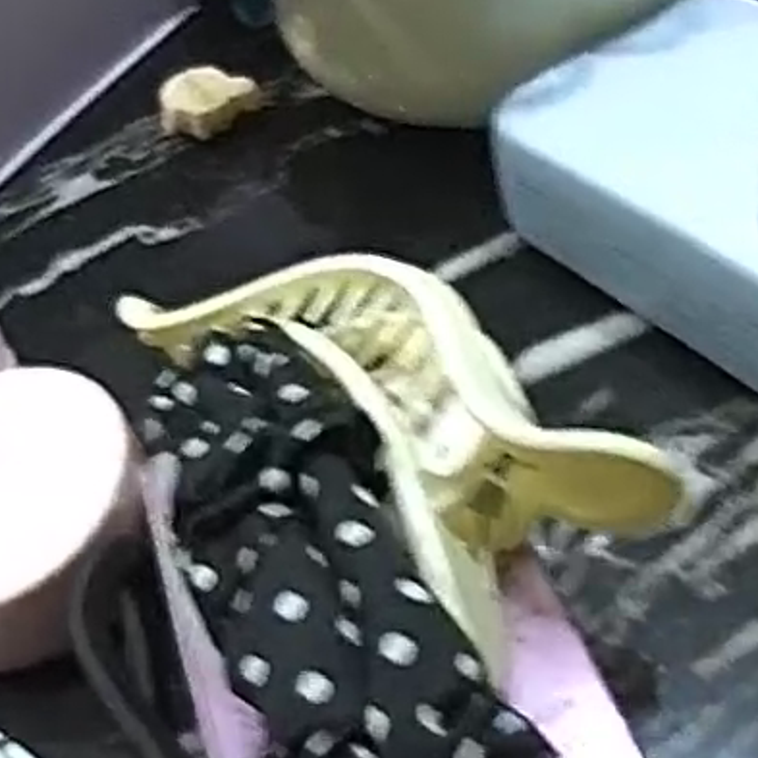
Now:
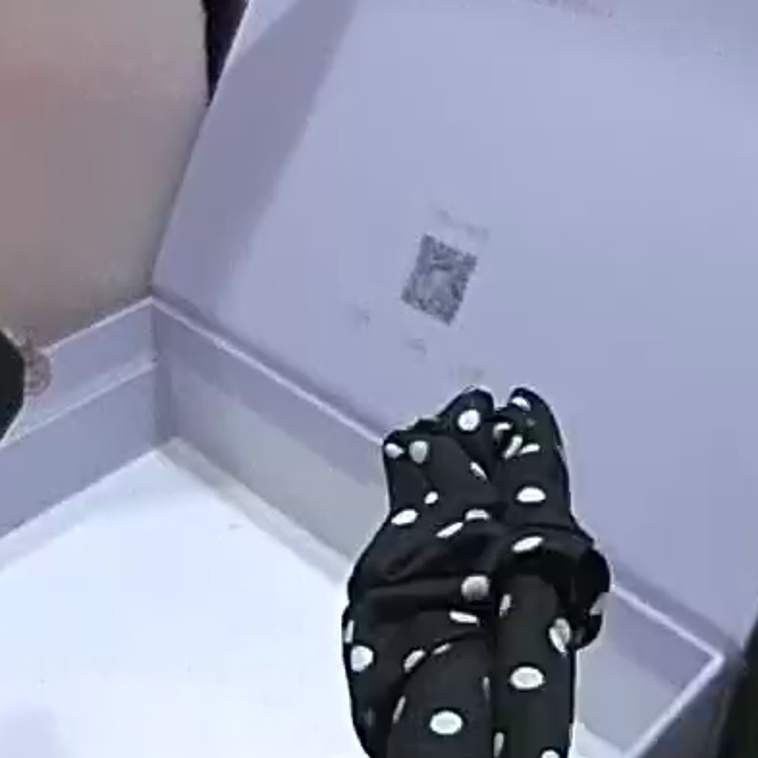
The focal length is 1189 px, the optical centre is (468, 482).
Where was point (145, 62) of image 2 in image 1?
out of view
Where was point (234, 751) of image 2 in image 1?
out of view
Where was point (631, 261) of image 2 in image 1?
out of view
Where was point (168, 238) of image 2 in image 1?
out of view
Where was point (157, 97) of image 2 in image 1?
out of view
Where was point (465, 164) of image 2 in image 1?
out of view
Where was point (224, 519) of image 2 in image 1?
out of view
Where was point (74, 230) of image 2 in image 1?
out of view
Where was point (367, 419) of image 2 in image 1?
out of view
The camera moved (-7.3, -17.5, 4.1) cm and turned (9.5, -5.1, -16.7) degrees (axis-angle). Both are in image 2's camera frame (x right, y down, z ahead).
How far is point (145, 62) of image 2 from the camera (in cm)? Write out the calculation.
Same point in image 1: out of view, so can't triangulate
Estimated depth ≈ 32.9 cm
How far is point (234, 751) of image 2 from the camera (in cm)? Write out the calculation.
Same point in image 1: out of view, so can't triangulate
Estimated depth ≈ 30.4 cm
